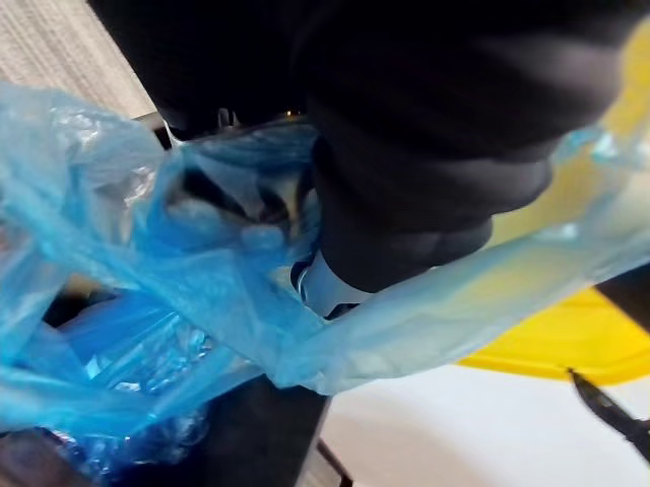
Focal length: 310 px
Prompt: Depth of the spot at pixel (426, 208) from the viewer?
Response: ~7.4 cm

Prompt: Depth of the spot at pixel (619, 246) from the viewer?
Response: ~13.7 cm

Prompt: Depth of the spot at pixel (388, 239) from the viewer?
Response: ~8.4 cm

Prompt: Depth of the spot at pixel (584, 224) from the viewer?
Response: ~12.8 cm

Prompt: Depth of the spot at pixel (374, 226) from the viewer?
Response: ~8.7 cm

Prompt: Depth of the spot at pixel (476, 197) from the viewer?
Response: ~7.4 cm

